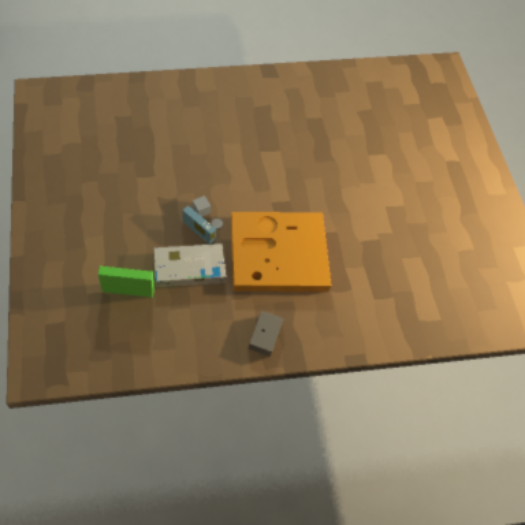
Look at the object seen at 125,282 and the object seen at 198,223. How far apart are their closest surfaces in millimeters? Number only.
135
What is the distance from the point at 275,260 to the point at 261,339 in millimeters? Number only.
154
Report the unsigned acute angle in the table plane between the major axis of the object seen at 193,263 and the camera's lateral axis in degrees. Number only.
8
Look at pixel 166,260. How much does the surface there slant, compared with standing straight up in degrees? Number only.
90
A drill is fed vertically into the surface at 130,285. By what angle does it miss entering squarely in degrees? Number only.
89
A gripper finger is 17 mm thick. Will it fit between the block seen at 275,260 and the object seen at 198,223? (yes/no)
yes
